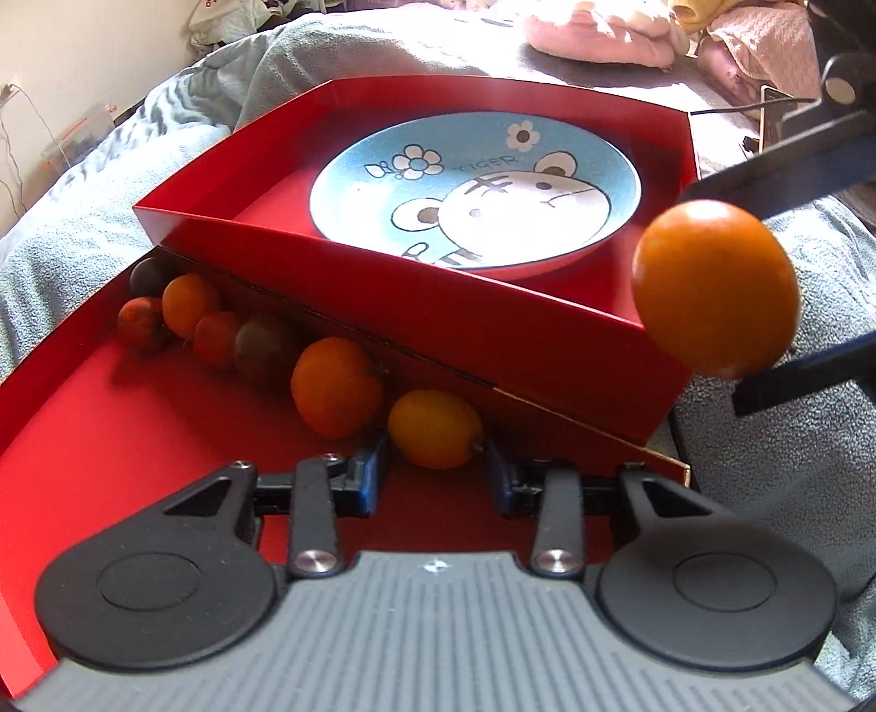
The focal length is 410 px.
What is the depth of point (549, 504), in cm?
7.9
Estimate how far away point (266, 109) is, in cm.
33.7
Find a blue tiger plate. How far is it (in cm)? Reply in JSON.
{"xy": [477, 189], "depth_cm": 27.2}
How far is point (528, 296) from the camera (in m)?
0.117
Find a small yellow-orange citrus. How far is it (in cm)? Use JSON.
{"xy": [436, 429], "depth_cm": 14.0}
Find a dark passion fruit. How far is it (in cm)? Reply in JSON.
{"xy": [266, 346], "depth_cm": 17.2}
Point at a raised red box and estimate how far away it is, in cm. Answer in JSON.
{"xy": [416, 307], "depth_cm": 14.7}
